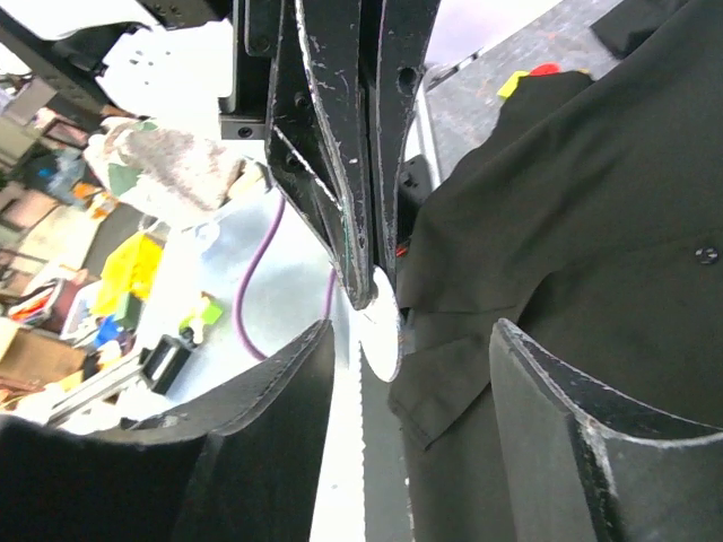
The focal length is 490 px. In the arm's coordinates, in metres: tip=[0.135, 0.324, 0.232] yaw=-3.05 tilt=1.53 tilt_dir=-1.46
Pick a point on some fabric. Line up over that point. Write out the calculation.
Fabric: pixel (663, 223)
Going straight down, the gripper lands at: (613, 478)
Error right in the picture ≈ 0.077 m
Error up in the picture ≈ 0.165 m
Picture right, in the arm's axes = (cos(yaw), sin(yaw)) = (cos(-3.05), sin(-3.05)) = (-0.996, -0.091)
Picture up, in the arm's axes = (-sin(yaw), cos(yaw)) = (0.091, -0.996)
Move = error right * picture right + error up * picture up = 0.077 * (-0.996, -0.091) + 0.165 * (0.091, -0.996) = (-0.062, -0.171) m
Goal = tip + move = (0.135, 0.324) + (-0.062, -0.171) = (0.073, 0.153) m
Distance to move = sqrt((-0.062)^2 + (-0.171)^2) = 0.182 m
Lined up before moving (within 0.02 m)? 0.182 >= 0.02, so no
